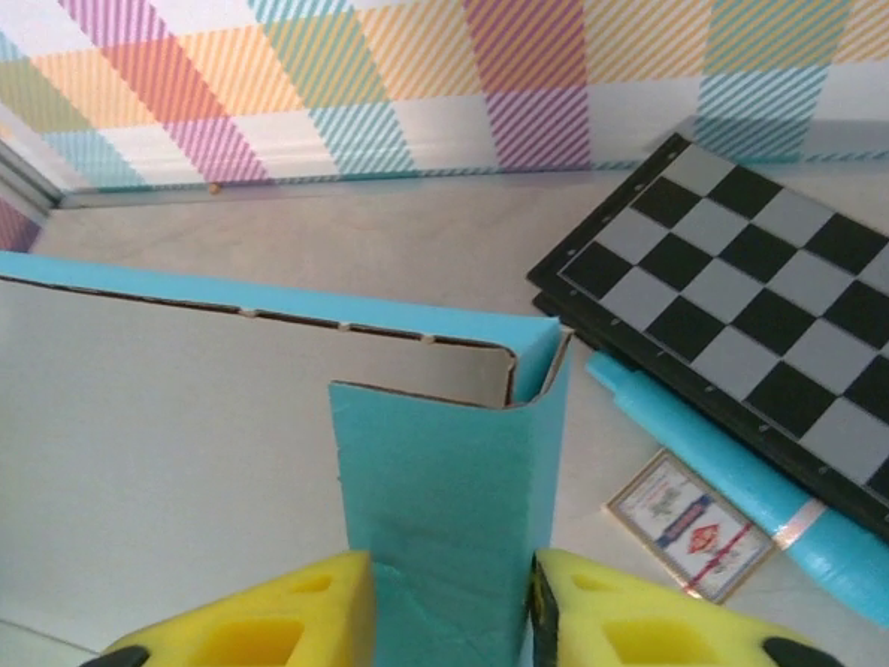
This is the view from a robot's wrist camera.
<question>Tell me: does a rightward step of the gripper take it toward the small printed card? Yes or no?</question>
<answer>yes</answer>
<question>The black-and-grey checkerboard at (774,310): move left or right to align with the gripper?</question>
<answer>left</answer>
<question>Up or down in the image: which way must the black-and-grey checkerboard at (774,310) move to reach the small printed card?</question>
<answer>down</answer>
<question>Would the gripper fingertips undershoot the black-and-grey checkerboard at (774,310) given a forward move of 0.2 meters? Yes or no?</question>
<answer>yes</answer>
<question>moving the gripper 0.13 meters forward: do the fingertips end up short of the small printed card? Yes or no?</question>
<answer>yes</answer>
